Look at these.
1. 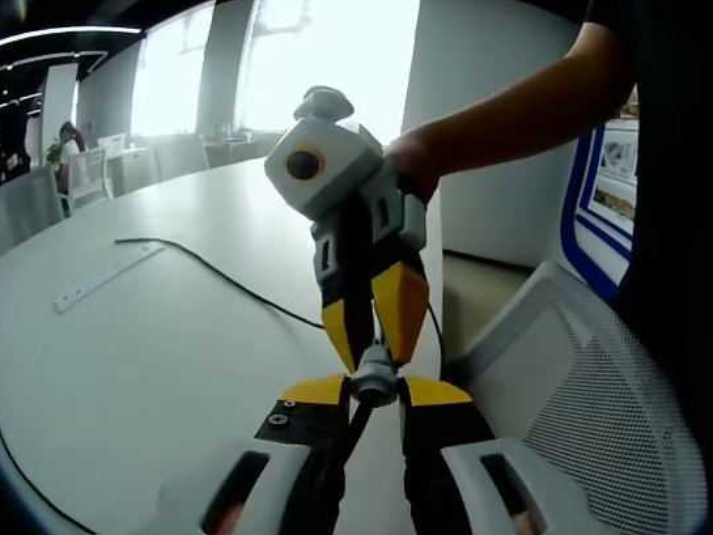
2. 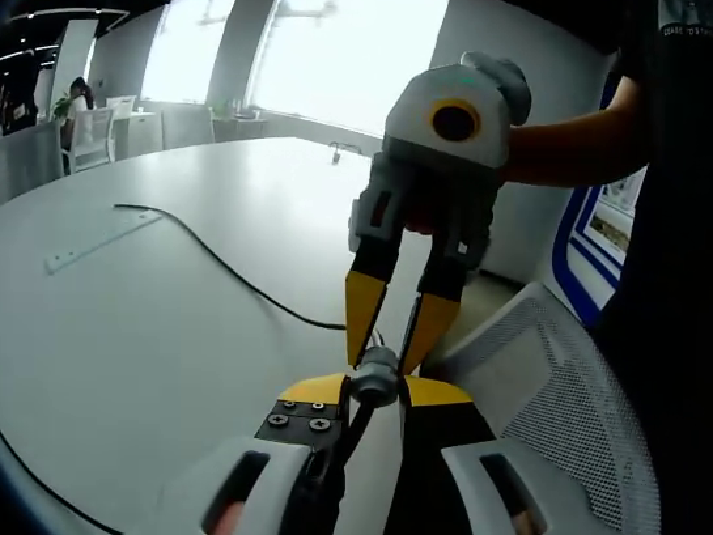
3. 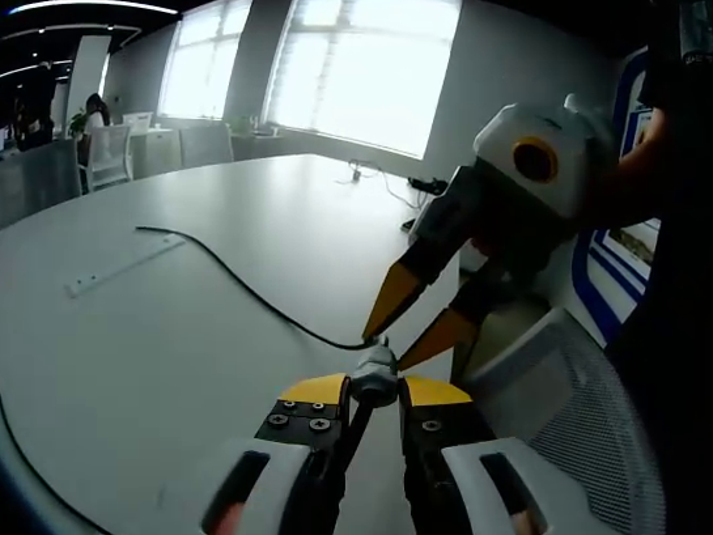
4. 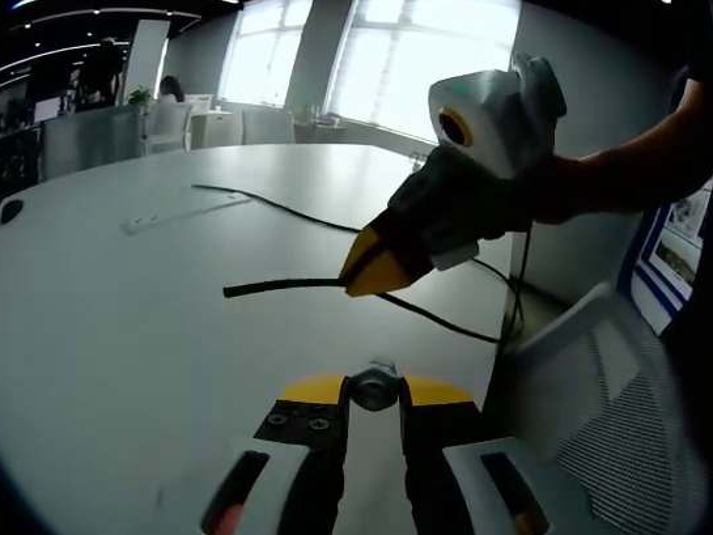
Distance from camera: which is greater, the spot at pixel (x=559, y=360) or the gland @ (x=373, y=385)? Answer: The spot at pixel (x=559, y=360).
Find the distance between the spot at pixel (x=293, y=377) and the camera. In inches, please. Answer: 9.9 in.
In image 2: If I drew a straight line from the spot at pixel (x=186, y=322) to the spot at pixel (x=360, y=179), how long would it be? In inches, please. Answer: 39.8 in.
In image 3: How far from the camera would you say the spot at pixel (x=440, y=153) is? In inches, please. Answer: 80.3 in.
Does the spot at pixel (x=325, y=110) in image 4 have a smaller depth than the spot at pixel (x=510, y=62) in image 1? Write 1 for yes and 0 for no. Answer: 0
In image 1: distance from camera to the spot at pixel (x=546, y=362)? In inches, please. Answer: 9.1 in.
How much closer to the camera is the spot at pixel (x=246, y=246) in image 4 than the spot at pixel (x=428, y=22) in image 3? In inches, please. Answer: 49.1 in.
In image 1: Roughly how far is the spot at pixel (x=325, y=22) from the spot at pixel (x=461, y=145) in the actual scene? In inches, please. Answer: 109.3 in.
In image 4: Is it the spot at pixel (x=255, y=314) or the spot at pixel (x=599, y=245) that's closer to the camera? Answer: The spot at pixel (x=255, y=314).
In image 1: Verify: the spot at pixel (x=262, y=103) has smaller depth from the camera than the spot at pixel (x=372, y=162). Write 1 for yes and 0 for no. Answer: 0
